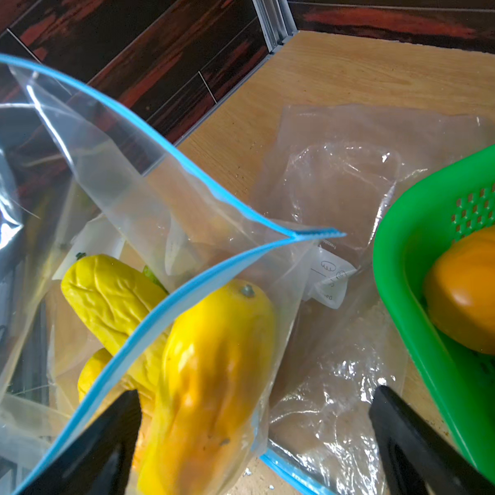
The side-to-side move that centers the gripper on the green basket at column 405, row 256 is 10 centimetres to the right.
The camera is separated from the green basket at column 405, row 256 by 18 centimetres.
